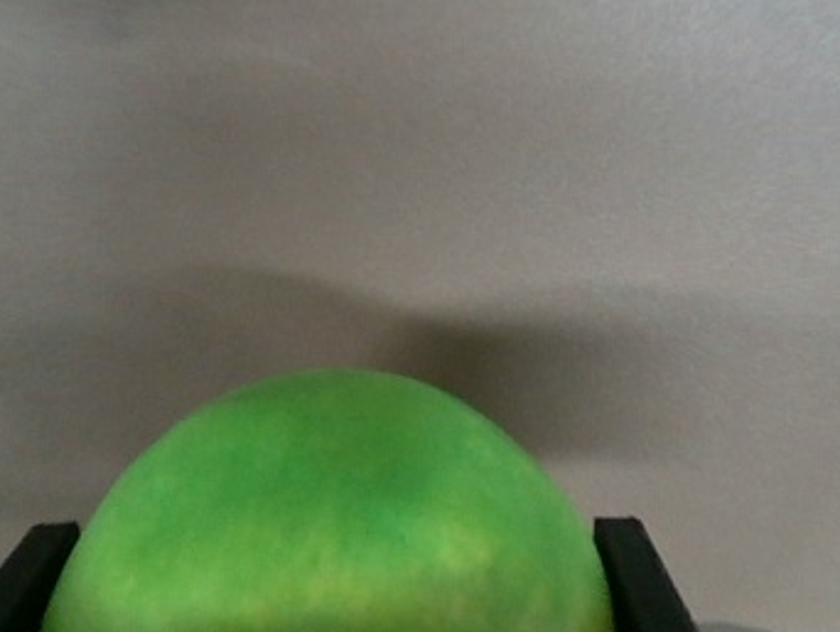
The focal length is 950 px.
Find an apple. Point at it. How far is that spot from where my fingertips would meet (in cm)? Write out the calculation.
Where the fingertips would meet: at (338, 544), depth ≈ 16.4 cm
Apple: at (332, 586), depth ≈ 11.0 cm
Forward = object depth - fingertip depth = 11.0 - 16.4 = -5.4 cm
Right of the fingertips ≈ 0.3 cm
Down from the fingertips ≈ -1.5 cm
Total distance = √(forward² + right² + down²) = √((-5.4)² + 0.3² + (-1.5)²) = 5.6 cm
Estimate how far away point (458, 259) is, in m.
0.185
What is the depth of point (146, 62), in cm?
17.6
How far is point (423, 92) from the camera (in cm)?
17.5
